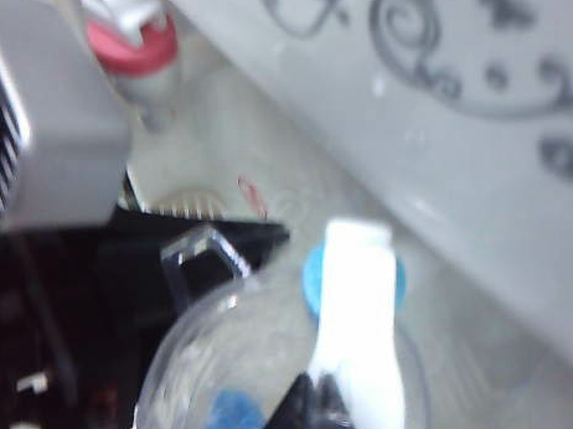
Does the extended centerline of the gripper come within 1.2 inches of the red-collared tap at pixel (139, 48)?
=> no
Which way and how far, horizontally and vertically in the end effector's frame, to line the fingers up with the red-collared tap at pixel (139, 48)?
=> left: 2.3 inches / up: 0.8 inches
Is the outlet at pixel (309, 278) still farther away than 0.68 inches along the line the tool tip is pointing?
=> yes
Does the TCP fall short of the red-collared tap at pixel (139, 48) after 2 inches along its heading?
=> yes
